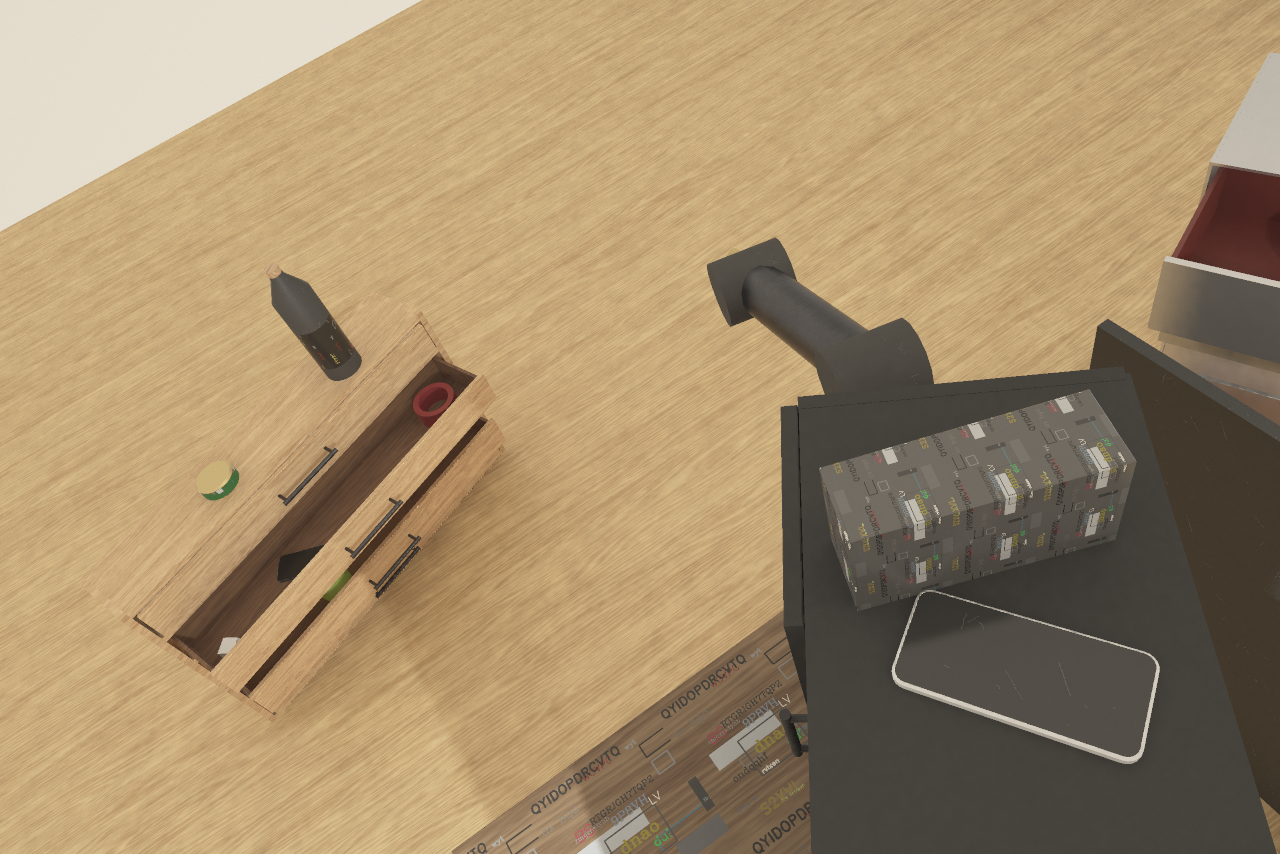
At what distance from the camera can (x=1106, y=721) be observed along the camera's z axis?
572 mm

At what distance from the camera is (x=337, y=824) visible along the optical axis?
2102mm

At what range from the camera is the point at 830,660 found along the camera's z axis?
646 millimetres

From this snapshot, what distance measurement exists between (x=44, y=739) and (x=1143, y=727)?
8.847 ft

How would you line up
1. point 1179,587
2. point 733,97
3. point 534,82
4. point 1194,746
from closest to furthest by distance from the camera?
1. point 1194,746
2. point 1179,587
3. point 733,97
4. point 534,82

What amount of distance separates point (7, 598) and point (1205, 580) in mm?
3044

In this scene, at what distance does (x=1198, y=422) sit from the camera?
127.7cm

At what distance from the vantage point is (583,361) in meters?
2.78

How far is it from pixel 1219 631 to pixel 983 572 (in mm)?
1129

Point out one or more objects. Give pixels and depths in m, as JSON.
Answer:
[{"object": "phone", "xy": [1029, 675], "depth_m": 0.600}]

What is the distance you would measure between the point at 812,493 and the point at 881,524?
140 mm

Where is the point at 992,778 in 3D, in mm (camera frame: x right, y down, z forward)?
(215, 214, 576)

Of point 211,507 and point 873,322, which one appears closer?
point 211,507

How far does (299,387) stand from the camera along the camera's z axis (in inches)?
85.36

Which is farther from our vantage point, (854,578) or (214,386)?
(214,386)

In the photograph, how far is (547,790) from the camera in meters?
1.26

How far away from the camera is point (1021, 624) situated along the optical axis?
2.036 ft

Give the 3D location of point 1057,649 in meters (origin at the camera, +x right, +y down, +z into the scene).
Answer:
(0.267, 0.142, 0.605)
